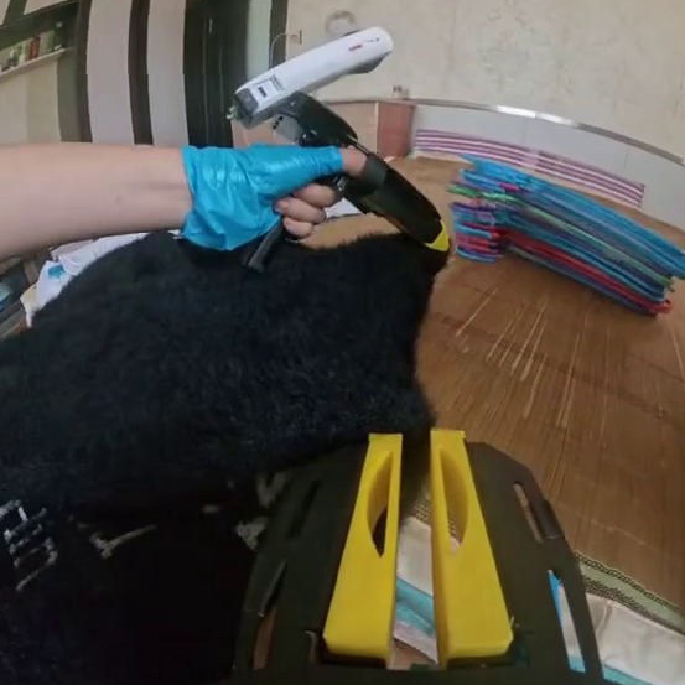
Q: quick q: pixel (467, 400) farther from cam than pixel (636, 340)?
A: no
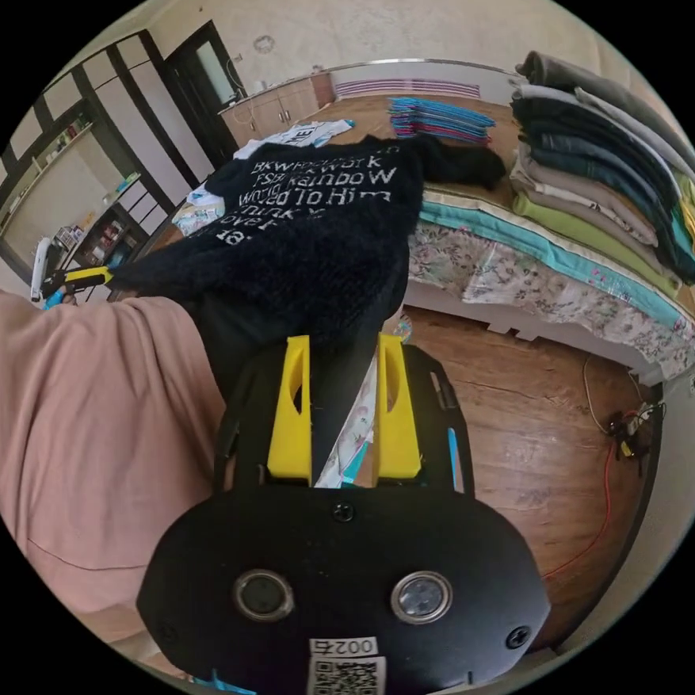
Q: quick q: pixel (413, 307) farther from cam than pixel (177, 194)?
A: no
